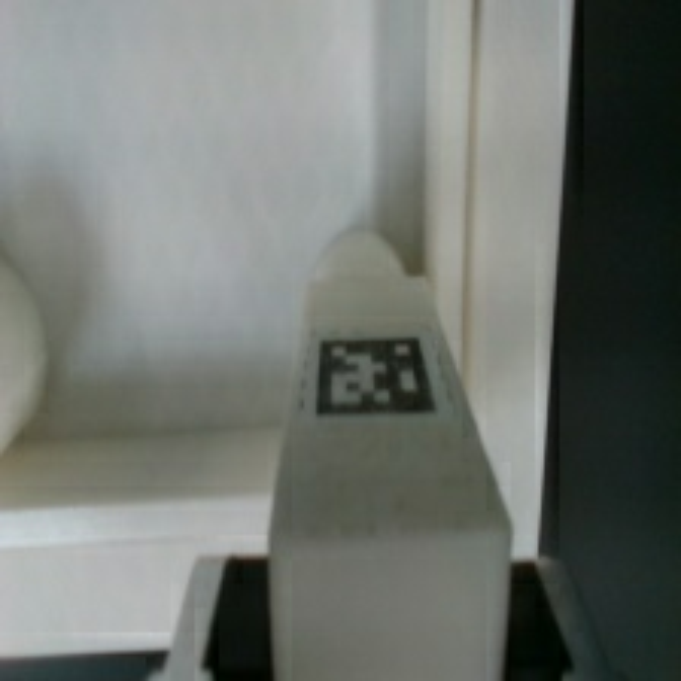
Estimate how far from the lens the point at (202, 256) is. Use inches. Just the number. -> 6
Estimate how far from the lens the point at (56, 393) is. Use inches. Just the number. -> 6
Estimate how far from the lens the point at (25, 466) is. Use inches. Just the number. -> 6
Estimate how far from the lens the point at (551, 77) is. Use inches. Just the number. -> 4
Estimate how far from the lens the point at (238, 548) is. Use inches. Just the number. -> 5
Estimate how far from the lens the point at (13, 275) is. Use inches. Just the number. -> 6
